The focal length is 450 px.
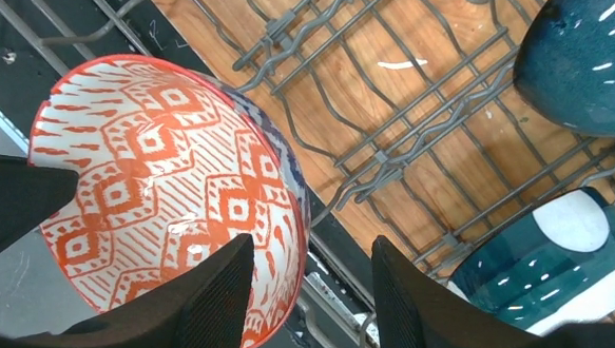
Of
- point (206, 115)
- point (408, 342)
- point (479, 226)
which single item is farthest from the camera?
point (479, 226)

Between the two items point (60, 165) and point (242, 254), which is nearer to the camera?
point (242, 254)

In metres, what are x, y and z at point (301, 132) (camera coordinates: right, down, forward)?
(-0.004, -0.031, 0.341)

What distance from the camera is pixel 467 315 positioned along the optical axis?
80 millimetres

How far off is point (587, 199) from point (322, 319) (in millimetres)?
229

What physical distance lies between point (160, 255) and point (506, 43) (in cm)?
25.6

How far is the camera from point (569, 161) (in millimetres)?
320

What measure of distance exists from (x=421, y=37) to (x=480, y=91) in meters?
0.055

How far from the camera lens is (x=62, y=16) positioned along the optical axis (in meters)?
0.337

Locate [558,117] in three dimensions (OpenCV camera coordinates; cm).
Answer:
(13.9, -3.1, 24.4)

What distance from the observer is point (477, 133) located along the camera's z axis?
323 mm

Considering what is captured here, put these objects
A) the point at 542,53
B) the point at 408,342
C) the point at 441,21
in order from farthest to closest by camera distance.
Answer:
the point at 441,21, the point at 542,53, the point at 408,342

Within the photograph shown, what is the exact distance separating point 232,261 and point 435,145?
0.803 ft

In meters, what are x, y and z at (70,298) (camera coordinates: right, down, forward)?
(-0.209, 0.111, 0.406)

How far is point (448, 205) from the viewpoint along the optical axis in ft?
1.119

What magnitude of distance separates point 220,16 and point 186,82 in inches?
7.03

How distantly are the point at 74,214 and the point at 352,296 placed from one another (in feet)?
0.801

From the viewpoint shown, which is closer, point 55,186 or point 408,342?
point 408,342

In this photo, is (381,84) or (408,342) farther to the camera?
(381,84)

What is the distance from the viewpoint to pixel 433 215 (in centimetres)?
34.5

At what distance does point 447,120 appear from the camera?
32.2 centimetres

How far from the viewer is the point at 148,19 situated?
12.95 inches

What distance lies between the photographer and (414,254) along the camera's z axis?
0.357 meters
